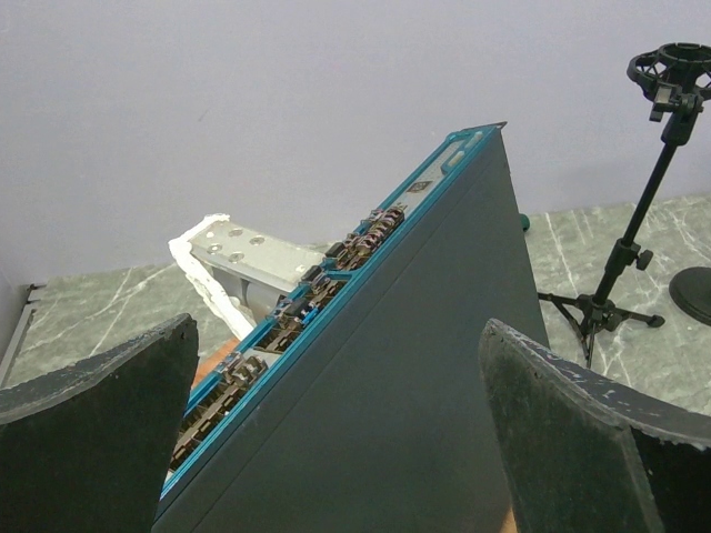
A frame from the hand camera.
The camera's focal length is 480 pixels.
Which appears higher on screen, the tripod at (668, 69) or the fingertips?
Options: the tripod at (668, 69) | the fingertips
the tripod at (668, 69)
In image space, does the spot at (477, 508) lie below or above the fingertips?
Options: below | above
below
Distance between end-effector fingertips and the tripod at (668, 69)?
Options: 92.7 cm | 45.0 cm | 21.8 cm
45.0 cm
